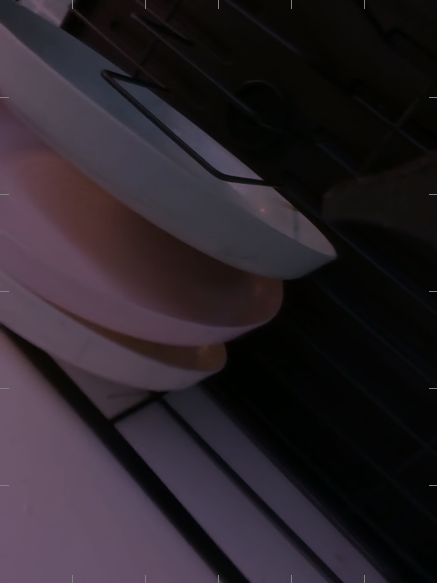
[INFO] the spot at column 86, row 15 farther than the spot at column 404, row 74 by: 7.9 centimeters
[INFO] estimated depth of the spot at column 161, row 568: 23.0 centimeters
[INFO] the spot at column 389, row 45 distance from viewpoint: 30.9 centimeters
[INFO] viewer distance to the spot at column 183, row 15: 36.3 centimeters
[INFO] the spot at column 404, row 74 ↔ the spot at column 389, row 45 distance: 1.8 centimeters
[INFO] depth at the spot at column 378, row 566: 34.3 centimeters
